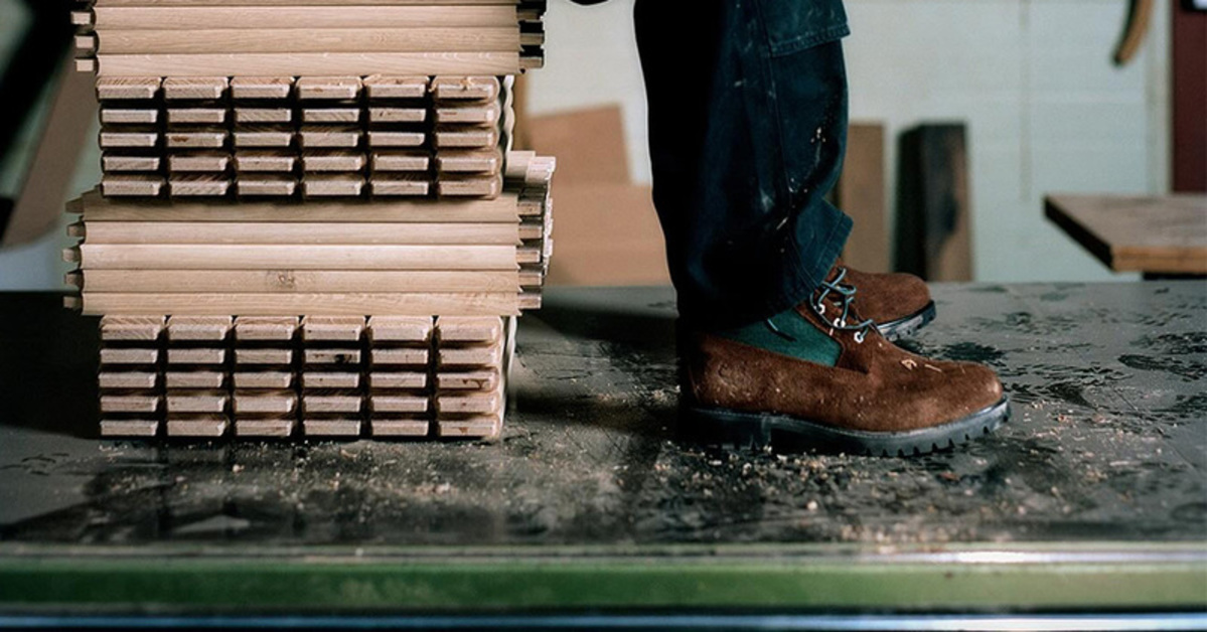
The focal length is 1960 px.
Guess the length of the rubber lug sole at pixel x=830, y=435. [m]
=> 0.3m.
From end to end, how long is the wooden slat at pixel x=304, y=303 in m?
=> 0.4m.
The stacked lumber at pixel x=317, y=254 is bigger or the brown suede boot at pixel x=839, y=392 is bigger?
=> The stacked lumber.
